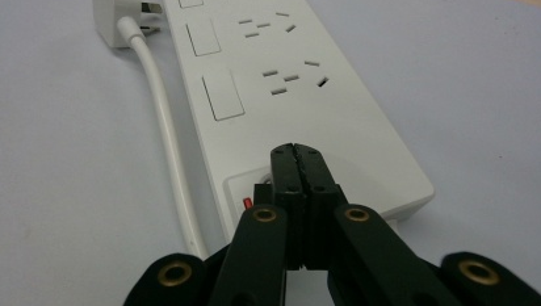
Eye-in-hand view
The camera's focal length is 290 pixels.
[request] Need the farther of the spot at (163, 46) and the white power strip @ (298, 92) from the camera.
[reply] spot at (163, 46)
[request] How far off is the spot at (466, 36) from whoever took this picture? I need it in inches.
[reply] 8.0
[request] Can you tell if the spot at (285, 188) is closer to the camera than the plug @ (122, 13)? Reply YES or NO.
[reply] YES
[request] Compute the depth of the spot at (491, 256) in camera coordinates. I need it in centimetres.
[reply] 12.6
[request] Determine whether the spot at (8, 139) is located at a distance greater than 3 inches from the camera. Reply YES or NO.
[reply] YES
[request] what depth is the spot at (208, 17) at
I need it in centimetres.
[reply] 16.4
